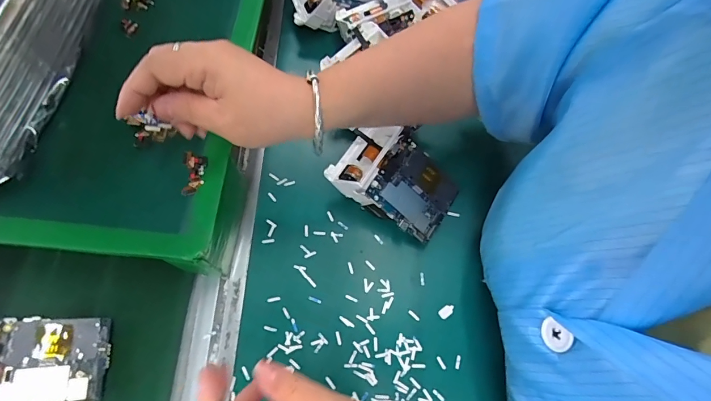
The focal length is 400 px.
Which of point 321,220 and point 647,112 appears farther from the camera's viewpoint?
point 321,220

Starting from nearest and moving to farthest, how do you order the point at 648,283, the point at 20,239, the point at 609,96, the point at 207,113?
1. the point at 648,283
2. the point at 609,96
3. the point at 207,113
4. the point at 20,239

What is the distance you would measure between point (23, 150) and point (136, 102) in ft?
0.419

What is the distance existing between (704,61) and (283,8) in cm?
41.0

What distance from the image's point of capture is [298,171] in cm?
40.8

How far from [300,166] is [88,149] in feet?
0.595

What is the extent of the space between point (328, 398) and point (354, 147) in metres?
0.226

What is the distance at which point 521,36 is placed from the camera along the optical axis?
26.8 centimetres

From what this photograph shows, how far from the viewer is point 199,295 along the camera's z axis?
1.180 feet

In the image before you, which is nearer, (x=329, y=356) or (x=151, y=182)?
(x=151, y=182)

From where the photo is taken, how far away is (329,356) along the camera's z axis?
0.346m

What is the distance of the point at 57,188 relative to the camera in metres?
0.307

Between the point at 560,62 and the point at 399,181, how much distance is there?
15.9 centimetres

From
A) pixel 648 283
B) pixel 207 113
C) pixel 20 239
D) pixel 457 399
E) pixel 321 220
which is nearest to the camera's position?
pixel 648 283

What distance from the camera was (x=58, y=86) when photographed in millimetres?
336

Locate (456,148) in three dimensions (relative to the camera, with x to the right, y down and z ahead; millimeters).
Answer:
(109, -56, 433)

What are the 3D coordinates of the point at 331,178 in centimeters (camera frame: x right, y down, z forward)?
(-2.3, -2.0, 37.1)

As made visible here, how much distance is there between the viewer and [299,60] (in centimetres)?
47.4

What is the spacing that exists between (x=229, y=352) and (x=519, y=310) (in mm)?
238

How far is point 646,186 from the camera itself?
7.95 inches

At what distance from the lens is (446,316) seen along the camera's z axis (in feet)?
1.186

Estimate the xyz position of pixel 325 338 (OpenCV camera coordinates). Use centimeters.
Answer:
(-2.6, 12.1, 35.1)

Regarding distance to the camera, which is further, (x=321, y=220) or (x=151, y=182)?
(x=321, y=220)
